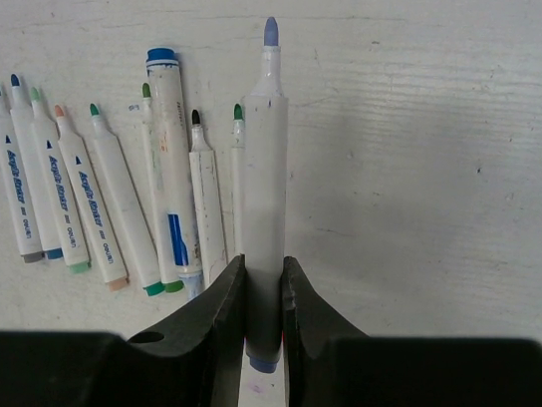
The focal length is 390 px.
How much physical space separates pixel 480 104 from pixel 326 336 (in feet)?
0.419

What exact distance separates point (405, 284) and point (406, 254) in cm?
1.5

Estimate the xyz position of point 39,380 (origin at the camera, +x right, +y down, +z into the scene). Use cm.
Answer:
(-1.9, 1.5, 3.2)

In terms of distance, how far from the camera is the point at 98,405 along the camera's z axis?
35 mm

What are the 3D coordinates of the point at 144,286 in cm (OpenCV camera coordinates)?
(-7.1, 4.7, 22.1)

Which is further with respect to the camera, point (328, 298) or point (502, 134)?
point (328, 298)

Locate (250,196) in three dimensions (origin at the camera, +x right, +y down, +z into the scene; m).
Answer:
(-0.006, -0.002, 0.116)

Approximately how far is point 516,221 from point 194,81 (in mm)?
162

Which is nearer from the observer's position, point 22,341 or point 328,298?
point 22,341

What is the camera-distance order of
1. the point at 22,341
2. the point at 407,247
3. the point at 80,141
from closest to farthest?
the point at 22,341
the point at 407,247
the point at 80,141

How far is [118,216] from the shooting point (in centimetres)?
23.5

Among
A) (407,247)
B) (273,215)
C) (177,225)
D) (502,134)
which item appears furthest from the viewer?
(177,225)

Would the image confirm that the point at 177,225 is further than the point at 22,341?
Yes

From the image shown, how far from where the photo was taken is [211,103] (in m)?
0.199

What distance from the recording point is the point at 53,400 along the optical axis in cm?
3.1

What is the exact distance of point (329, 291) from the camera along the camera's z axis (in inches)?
7.62

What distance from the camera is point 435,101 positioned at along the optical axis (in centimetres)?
16.2

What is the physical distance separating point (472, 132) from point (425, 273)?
0.212ft

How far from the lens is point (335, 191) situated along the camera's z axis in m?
0.184

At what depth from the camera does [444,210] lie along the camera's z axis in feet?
0.550

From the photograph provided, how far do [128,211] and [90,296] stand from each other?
0.254 feet

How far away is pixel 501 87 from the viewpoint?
153mm

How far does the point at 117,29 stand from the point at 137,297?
0.152 metres
